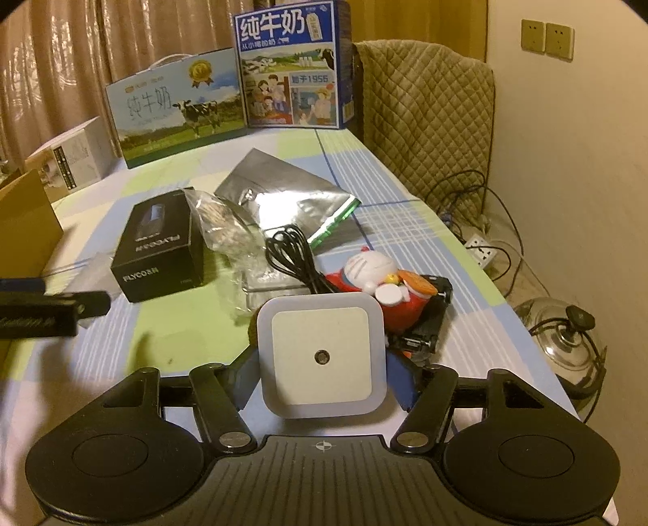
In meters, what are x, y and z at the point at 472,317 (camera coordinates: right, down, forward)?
(0.114, 0.029, 0.212)

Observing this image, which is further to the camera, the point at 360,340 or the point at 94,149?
the point at 94,149

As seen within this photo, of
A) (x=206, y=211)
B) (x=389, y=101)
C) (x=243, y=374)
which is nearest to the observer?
(x=243, y=374)

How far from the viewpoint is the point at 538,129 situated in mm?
532

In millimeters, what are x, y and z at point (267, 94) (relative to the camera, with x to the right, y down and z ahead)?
(-118, -388, 541)

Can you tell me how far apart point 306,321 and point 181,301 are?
168mm

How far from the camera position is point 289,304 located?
0.407ft

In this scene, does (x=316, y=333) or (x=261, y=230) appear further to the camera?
(x=261, y=230)

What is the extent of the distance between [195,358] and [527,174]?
0.821m

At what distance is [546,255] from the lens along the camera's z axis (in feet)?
2.035

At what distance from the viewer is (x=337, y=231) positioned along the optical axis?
0.304 metres

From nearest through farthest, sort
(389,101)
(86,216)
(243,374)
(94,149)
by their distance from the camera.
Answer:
1. (243,374)
2. (86,216)
3. (94,149)
4. (389,101)

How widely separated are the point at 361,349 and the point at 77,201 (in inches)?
25.14

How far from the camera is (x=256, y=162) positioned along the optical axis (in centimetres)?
33.3

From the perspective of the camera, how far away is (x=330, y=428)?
16.1 centimetres

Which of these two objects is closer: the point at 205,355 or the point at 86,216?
the point at 205,355

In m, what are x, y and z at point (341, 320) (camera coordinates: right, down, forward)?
(0.007, 0.016, 0.122)

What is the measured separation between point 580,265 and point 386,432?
670mm

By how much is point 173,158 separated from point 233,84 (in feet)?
0.626

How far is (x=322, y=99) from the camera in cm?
51.7

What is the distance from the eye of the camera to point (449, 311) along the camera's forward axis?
0.719 feet

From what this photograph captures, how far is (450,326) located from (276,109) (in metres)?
0.561

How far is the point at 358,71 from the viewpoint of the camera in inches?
21.60
